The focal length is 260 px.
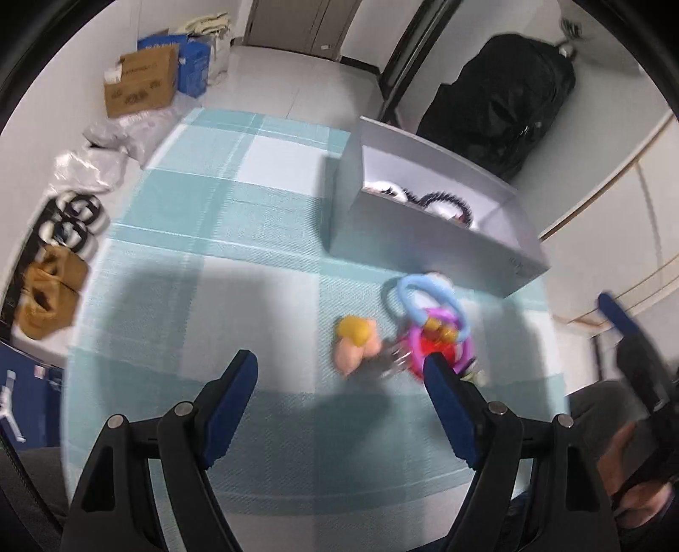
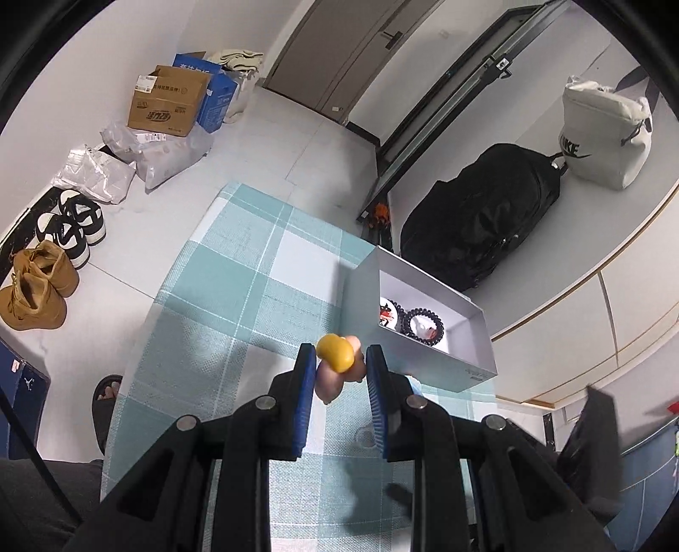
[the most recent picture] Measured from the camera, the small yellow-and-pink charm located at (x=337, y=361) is 113 mm away.
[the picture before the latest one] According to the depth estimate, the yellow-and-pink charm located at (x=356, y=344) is 135 mm from the camera.
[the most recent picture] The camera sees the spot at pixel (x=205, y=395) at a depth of 154 mm.
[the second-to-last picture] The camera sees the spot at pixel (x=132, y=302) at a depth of 118 mm.
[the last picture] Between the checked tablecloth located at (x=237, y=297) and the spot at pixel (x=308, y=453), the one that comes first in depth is the spot at pixel (x=308, y=453).
